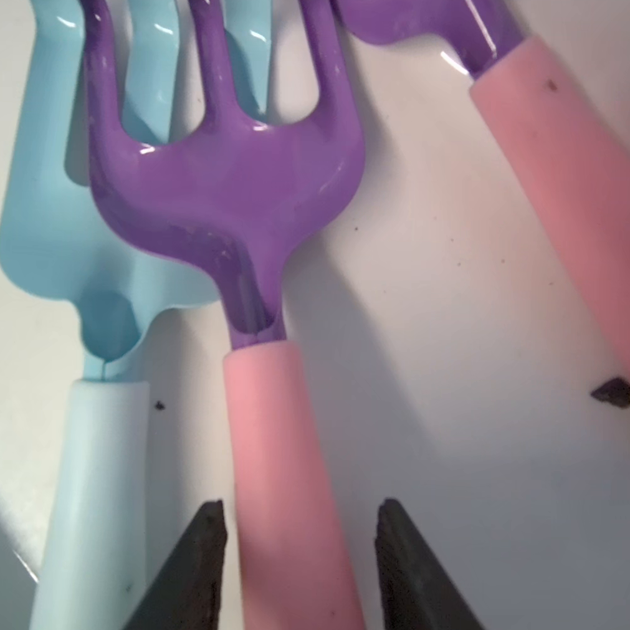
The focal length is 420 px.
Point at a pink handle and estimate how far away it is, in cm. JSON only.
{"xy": [301, 609], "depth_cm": 7.7}
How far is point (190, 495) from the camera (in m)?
0.109
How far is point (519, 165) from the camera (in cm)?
11.4
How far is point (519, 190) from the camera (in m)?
0.120
